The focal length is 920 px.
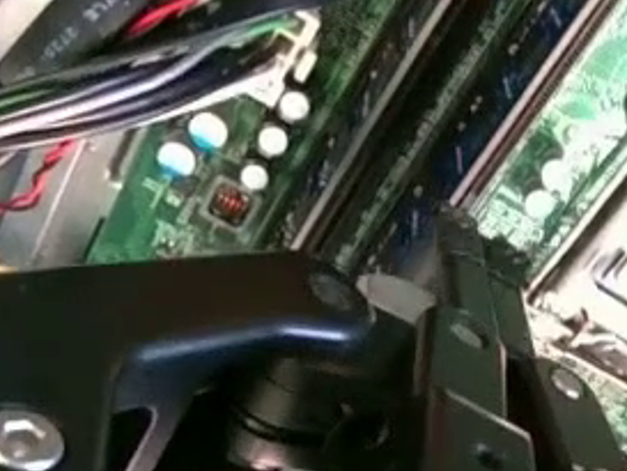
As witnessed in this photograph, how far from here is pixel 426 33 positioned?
17.0cm

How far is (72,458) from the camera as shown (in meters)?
0.073

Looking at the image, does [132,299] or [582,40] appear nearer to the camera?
[132,299]

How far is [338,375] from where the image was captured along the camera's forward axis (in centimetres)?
11.0

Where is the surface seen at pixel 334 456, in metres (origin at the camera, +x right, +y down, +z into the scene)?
(0.003, 0.027, 0.109)

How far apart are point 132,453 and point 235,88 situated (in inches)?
2.99

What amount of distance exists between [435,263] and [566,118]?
6.2 cm

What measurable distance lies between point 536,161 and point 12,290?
0.432ft

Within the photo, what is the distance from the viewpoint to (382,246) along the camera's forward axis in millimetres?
200

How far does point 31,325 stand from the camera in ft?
0.281

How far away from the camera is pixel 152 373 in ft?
0.299

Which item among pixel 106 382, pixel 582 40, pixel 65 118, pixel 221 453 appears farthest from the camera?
pixel 582 40

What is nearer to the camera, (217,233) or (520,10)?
(520,10)

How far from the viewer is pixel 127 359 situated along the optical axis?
0.088 metres

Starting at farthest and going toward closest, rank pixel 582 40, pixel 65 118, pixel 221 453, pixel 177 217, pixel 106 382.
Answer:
1. pixel 177 217
2. pixel 582 40
3. pixel 65 118
4. pixel 221 453
5. pixel 106 382

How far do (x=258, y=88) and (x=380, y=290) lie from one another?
0.050 meters

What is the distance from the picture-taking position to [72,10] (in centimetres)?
13.3

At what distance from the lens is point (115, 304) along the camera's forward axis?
94mm

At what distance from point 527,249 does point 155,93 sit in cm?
9.8

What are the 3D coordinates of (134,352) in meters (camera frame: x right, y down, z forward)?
(-0.017, 0.011, 0.089)

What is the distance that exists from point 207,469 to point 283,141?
9.3 cm

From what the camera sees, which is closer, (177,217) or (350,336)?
(350,336)

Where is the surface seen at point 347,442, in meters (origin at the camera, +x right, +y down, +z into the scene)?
(0.004, 0.025, 0.110)
